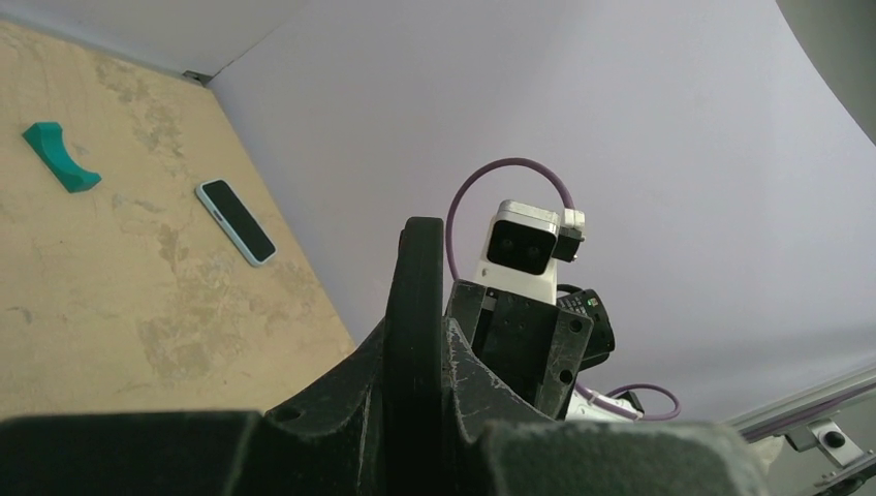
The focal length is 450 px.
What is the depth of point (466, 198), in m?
0.805
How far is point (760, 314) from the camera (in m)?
0.718
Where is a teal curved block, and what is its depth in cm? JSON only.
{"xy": [43, 138], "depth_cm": 47.4}
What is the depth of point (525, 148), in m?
0.778
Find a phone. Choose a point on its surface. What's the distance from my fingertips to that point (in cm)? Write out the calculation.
Where the fingertips would meet: pixel (420, 324), depth ≈ 14.8 cm
Phone: pixel (214, 191), depth ≈ 68.9 cm
Ahead = object depth - fingertip depth = 68.9 - 14.8 = 54.1 cm
Right of the fingertips ≈ -35.2 cm
Down from the fingertips ≈ -11.8 cm
Straight-line distance = √(ahead² + right² + down²) = √(54.1² + (-35.2)² + (-11.8)²) = 65.6 cm
